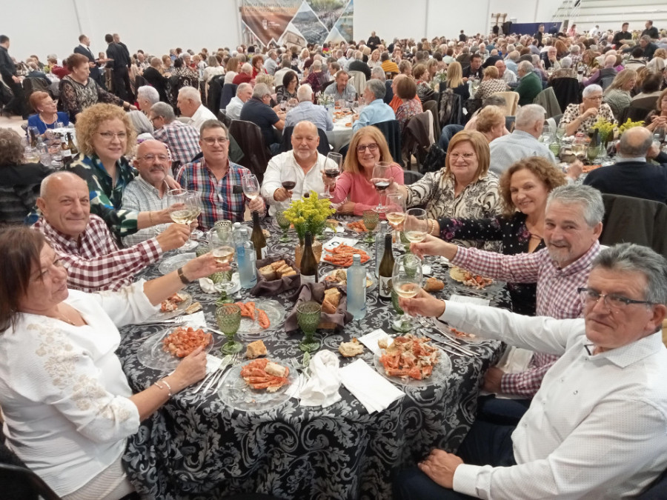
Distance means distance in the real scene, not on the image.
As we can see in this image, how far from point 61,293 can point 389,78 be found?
9.54 metres

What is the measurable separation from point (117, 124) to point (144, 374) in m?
1.91

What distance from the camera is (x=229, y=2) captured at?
17.1 metres

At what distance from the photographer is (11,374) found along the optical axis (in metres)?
1.28

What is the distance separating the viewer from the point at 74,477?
4.63 ft

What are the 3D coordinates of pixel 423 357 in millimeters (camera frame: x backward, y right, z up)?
(-1595, 335, -400)

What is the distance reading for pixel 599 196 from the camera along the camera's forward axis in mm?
1779

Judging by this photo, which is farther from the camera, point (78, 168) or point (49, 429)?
point (78, 168)

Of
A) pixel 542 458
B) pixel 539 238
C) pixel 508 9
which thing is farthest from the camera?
pixel 508 9

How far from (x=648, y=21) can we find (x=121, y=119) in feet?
62.0

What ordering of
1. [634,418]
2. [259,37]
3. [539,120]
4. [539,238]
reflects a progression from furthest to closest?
[259,37]
[539,120]
[539,238]
[634,418]

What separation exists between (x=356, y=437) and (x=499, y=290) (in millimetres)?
1079

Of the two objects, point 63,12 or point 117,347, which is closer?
point 117,347

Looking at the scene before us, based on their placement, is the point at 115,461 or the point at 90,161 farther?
the point at 90,161

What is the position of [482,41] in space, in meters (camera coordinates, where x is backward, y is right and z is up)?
(-16.58, 5.75, 8.06)

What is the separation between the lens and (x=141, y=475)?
1518 mm

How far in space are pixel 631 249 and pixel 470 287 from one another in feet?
2.85

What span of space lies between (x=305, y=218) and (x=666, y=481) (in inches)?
63.2

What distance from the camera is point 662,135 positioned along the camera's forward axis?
440cm

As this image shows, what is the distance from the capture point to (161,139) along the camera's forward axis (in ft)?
14.4

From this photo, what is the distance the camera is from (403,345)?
1.64 m

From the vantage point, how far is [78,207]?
2010 millimetres

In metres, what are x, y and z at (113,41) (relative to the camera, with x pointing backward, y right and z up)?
(-10.91, -5.62, 5.32)
